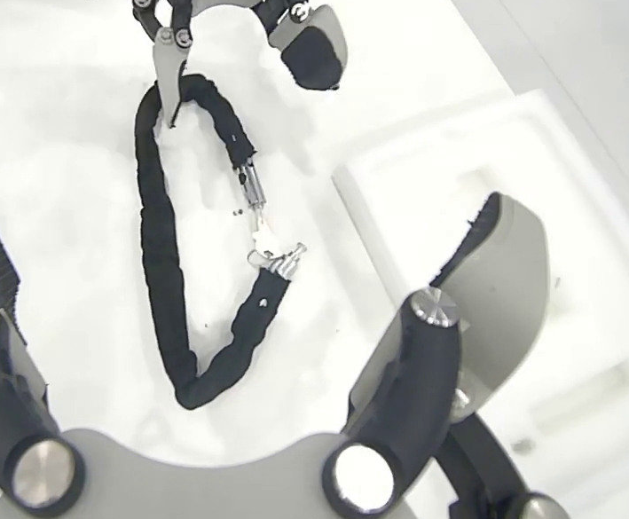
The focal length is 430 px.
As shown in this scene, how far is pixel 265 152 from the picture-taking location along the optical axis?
0.412m

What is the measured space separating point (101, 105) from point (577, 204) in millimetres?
466

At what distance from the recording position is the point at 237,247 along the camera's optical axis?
1.282 feet

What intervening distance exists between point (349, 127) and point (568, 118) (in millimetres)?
1069

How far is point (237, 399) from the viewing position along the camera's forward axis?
36.9cm

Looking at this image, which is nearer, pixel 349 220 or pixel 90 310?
pixel 90 310

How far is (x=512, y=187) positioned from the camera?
411 millimetres

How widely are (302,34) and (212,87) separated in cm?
19.1

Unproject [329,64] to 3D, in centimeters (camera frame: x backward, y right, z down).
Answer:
(-24.9, 1.0, -11.7)

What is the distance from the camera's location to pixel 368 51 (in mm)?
448

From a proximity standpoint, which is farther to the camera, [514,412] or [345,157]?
[345,157]

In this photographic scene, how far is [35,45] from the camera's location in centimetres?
39.1

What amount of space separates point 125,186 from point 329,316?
0.227 metres

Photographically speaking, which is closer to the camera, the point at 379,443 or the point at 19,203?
the point at 379,443

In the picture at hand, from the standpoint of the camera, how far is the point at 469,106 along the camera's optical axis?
0.454 metres

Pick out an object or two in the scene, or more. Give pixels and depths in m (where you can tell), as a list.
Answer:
- chain (158,249)
- key (265,246): 0.395 m

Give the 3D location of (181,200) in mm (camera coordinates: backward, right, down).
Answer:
(-389, -128, -55)

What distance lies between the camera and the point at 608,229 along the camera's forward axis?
41.2 cm
